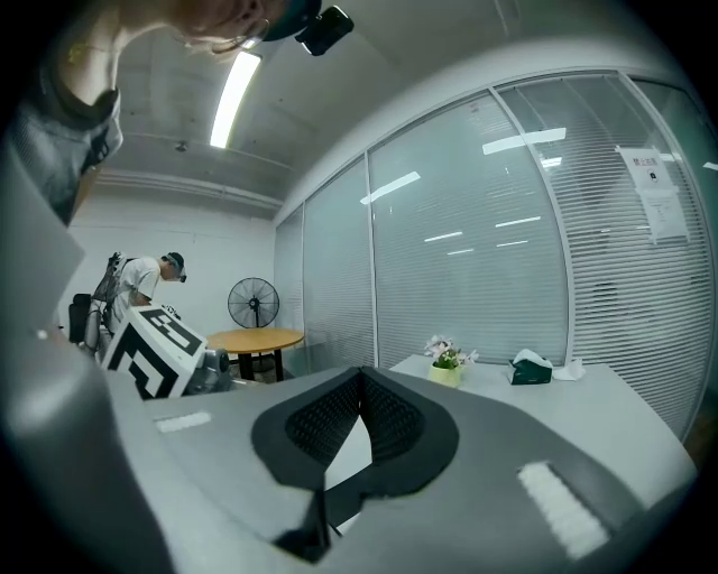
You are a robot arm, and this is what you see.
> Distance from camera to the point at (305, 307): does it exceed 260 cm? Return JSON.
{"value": false}
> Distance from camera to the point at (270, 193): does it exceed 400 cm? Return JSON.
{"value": false}
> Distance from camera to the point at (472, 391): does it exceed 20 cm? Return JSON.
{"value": true}
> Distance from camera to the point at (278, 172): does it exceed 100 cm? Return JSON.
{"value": true}
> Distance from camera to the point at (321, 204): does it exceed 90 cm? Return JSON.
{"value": true}
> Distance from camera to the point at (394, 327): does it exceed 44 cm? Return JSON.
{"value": true}
